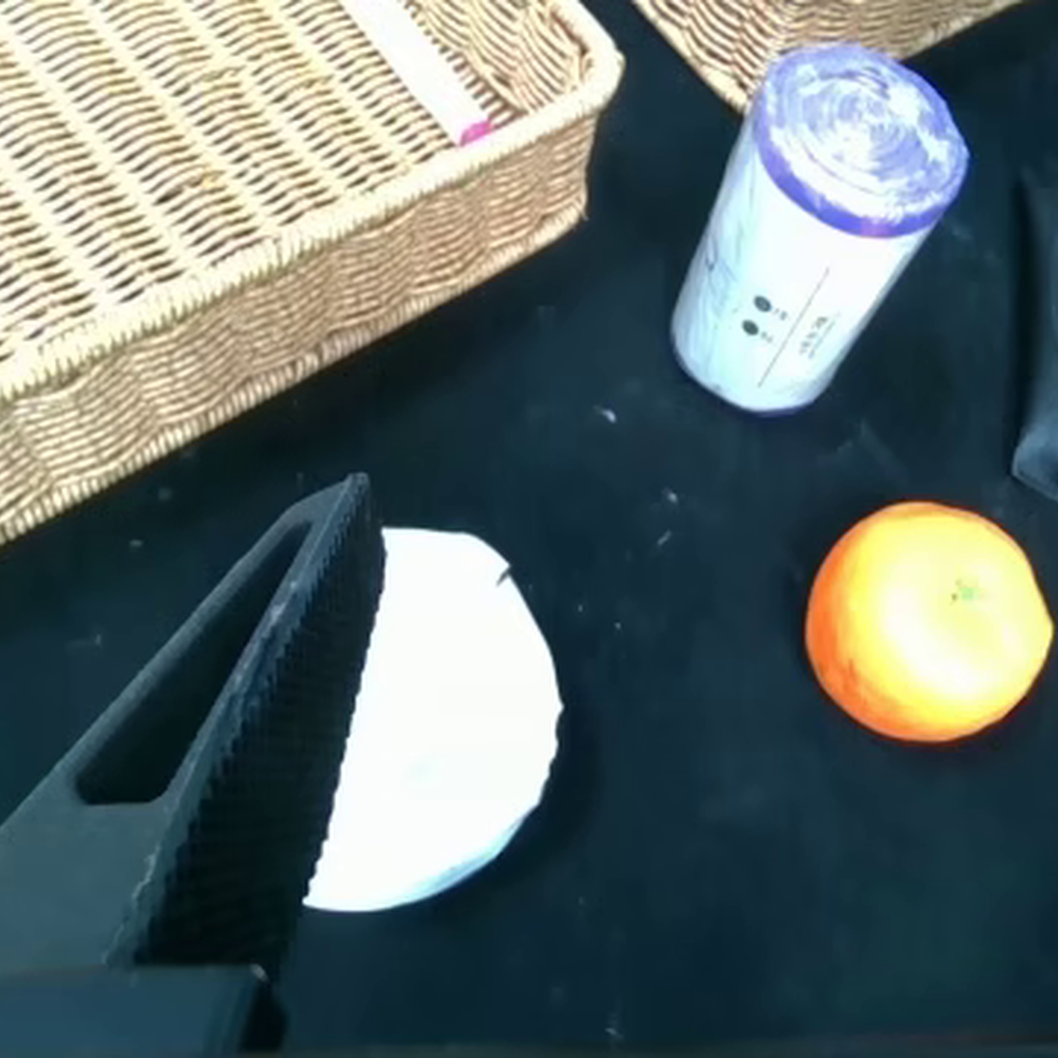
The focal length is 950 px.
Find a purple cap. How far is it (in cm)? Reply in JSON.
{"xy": [853, 121], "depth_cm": 26.4}
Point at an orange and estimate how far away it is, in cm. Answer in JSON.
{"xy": [930, 621], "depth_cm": 28.0}
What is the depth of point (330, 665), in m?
0.104
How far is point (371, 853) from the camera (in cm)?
24.0
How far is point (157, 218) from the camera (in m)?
0.317
